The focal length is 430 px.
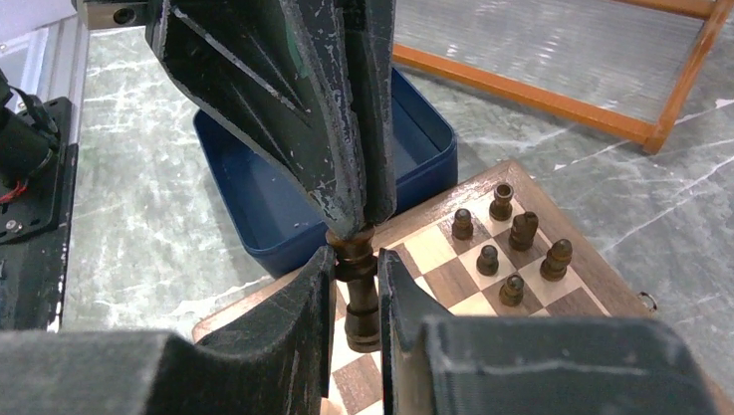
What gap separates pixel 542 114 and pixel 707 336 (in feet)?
0.72

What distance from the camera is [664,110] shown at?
0.33 m

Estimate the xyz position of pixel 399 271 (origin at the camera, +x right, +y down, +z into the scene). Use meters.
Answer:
(0.009, 0.018, 0.122)

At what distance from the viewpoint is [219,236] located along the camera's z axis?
1.309ft

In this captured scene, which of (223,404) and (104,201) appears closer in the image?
(223,404)

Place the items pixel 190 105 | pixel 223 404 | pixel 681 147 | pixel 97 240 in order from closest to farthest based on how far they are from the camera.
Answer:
pixel 223 404 < pixel 681 147 < pixel 97 240 < pixel 190 105

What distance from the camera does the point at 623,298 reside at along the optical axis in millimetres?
280

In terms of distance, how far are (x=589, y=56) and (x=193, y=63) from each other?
0.41 metres

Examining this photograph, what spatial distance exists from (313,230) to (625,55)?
0.35 metres

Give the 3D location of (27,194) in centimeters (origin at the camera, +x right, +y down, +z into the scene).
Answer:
(-35.9, -1.4, 46.0)

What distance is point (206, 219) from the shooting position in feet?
1.35

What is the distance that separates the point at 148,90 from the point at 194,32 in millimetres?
468

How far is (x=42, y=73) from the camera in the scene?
591mm

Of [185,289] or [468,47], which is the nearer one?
[185,289]

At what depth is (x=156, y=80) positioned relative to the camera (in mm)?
539

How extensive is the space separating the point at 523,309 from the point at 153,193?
36.6cm

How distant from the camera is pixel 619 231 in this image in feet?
1.07

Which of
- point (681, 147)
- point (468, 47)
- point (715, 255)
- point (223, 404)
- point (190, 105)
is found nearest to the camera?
point (223, 404)

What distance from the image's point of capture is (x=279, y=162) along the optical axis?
136 mm

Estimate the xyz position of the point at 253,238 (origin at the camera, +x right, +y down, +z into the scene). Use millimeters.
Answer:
(-100, 27, 382)

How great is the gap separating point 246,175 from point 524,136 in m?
0.27

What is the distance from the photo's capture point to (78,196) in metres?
0.46

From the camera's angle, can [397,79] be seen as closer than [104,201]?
Yes
